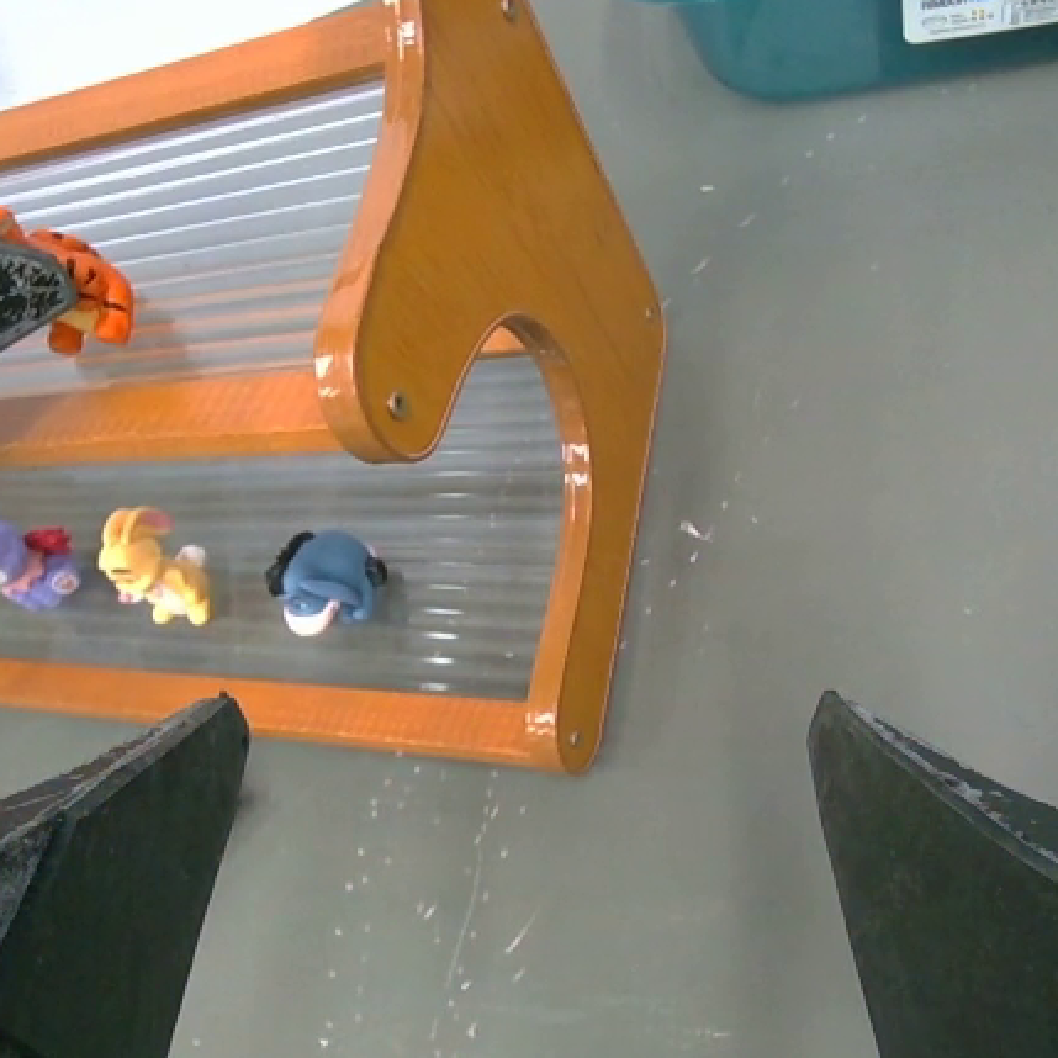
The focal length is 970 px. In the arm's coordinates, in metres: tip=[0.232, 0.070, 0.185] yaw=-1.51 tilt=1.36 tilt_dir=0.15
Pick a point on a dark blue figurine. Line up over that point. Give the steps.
Dark blue figurine: at (329, 578)
Going straight down, the gripper lands at: (758, 896)
Offset right in the image: about -0.133 m
Offset up in the image: about 0.111 m
Image right, in the arm's axes = (cos(yaw), sin(yaw)) = (cos(-1.51), sin(-1.51)) = (0.061, -0.998)
Image up, in the arm's axes = (-sin(yaw), cos(yaw)) = (0.998, 0.061)
Move = offset right * image right + offset up * image up = -0.133 * (0.061, -0.998) + 0.111 * (0.998, 0.061) = (0.103, 0.140) m
Target = tip + move = (0.232, 0.070) + (0.103, 0.140) = (0.335, 0.210) m
Length of the move = sqrt(0.103^2 + 0.140^2) = 0.174 m
Already lined up (within 0.02 m)? 0.174 >= 0.02, so no
